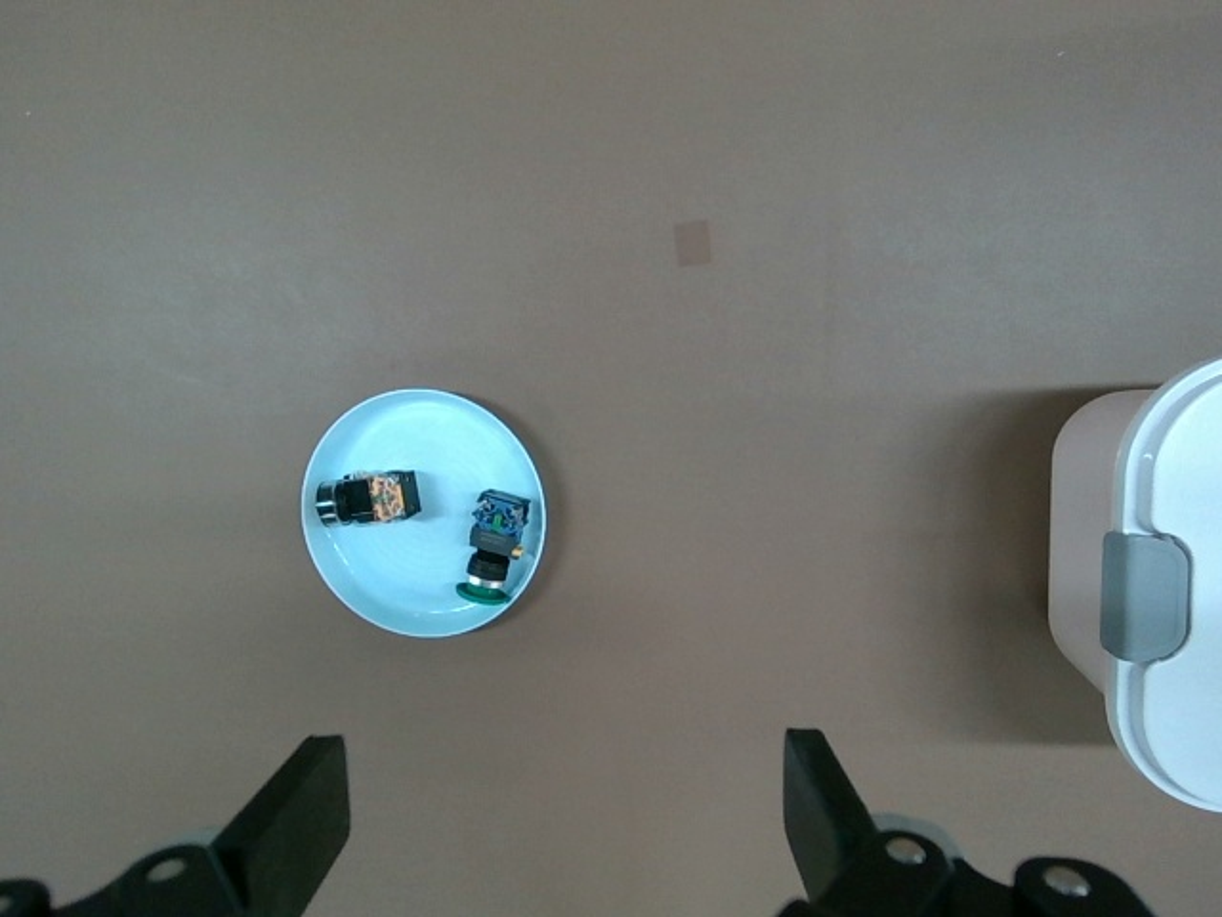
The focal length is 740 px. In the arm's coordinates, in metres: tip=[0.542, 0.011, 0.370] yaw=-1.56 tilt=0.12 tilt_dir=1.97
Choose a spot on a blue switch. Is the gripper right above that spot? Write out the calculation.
Blue switch: at (499, 537)
Where the gripper would land: (660, 482)
Gap right in the image: about -0.114 m
Gap up in the image: about -0.035 m
Image right, in the arm's axes = (cos(yaw), sin(yaw)) = (cos(-1.56), sin(-1.56)) = (0.011, -1.000)
Image up, in the arm's axes = (-sin(yaw), cos(yaw)) = (1.000, 0.011)
Move = gap right * image right + gap up * image up = -0.114 * (0.011, -1.000) + (-0.035) * (1.000, 0.011) = (-0.036, 0.114) m
Target = tip + move = (0.542, 0.011) + (-0.036, 0.114) = (0.506, 0.125) m
Length of the move = sqrt((-0.036)^2 + 0.114^2) = 0.120 m
Lined up (within 0.02 m)? 0.120 >= 0.02, so no
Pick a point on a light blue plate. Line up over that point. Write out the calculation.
Light blue plate: at (411, 587)
Where the gripper would land: (660, 482)
Gap right in the image: about -0.191 m
Gap up in the image: about -0.079 m
Image right, in the arm's axes = (cos(yaw), sin(yaw)) = (cos(-1.56), sin(-1.56)) = (0.011, -1.000)
Image up, in the arm's axes = (-sin(yaw), cos(yaw)) = (1.000, 0.011)
Move = gap right * image right + gap up * image up = -0.191 * (0.011, -1.000) + (-0.079) * (1.000, 0.011) = (-0.081, 0.190) m
Target = tip + move = (0.542, 0.011) + (-0.081, 0.190) = (0.461, 0.201) m
Length of the move = sqrt((-0.081)^2 + 0.190^2) = 0.207 m
Lined up to begin with (within 0.02 m)? 0.207 >= 0.02, so no
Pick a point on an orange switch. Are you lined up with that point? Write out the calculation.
Orange switch: at (371, 499)
Where the gripper would land: (660, 482)
Gap right in the image: about -0.205 m
Gap up in the image: about -0.006 m
Image right, in the arm's axes = (cos(yaw), sin(yaw)) = (cos(-1.56), sin(-1.56)) = (0.011, -1.000)
Image up, in the arm's axes = (-sin(yaw), cos(yaw)) = (1.000, 0.011)
Move = gap right * image right + gap up * image up = -0.205 * (0.011, -1.000) + (-0.006) * (1.000, 0.011) = (-0.008, 0.205) m
Target = tip + move = (0.542, 0.011) + (-0.008, 0.205) = (0.534, 0.216) m
Length of the move = sqrt((-0.008)^2 + 0.205^2) = 0.205 m
Lined up (within 0.02 m)? 0.205 >= 0.02, so no
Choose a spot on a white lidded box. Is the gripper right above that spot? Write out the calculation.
White lidded box: at (1165, 591)
Where the gripper would land: (660, 482)
Gap right in the image: about 0.258 m
Gap up in the image: about -0.032 m
Image right, in the arm's axes = (cos(yaw), sin(yaw)) = (cos(-1.56), sin(-1.56)) = (0.011, -1.000)
Image up, in the arm's axes = (-sin(yaw), cos(yaw)) = (1.000, 0.011)
Move = gap right * image right + gap up * image up = 0.258 * (0.011, -1.000) + (-0.032) * (1.000, 0.011) = (-0.029, -0.258) m
Target = tip + move = (0.542, 0.011) + (-0.029, -0.258) = (0.513, -0.247) m
Length of the move = sqrt((-0.029)^2 + (-0.258)^2) = 0.260 m
Lined up (within 0.02 m)? 0.260 >= 0.02, so no
